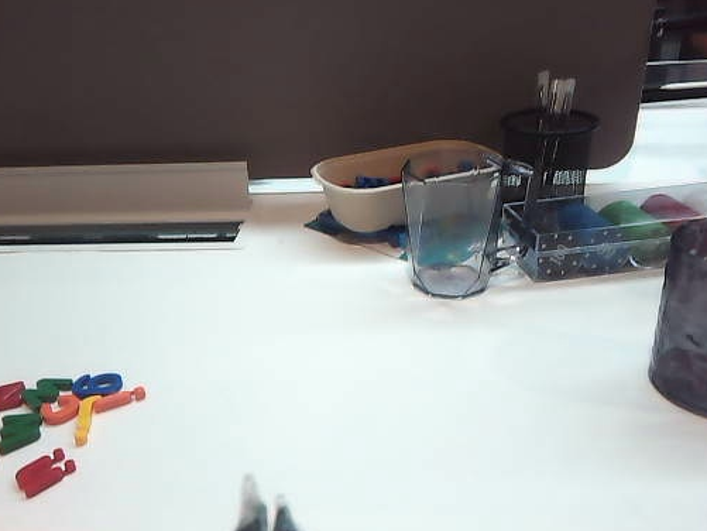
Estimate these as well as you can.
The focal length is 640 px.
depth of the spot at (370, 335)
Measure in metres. It's 0.476 metres away.
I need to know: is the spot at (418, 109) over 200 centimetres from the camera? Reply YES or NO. NO
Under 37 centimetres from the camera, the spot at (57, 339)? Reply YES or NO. NO
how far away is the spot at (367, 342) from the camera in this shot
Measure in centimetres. It's 46.8 centimetres away.
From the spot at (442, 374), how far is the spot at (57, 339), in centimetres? Around 29.3 centimetres.
